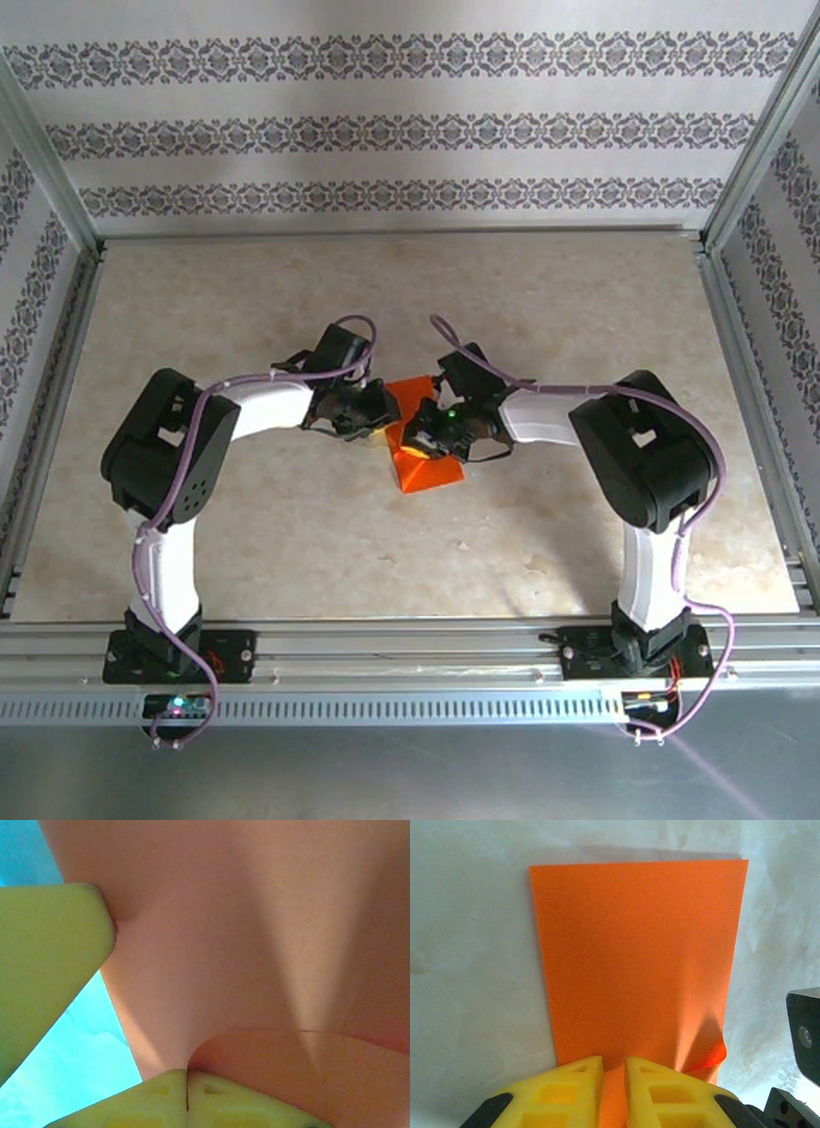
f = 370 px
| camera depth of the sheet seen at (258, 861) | 0.058 meters. |
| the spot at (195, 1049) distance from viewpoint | 0.089 meters. |
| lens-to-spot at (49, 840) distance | 0.094 meters. |
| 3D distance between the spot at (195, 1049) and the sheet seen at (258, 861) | 0.048 meters. |
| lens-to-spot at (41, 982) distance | 0.064 meters. |
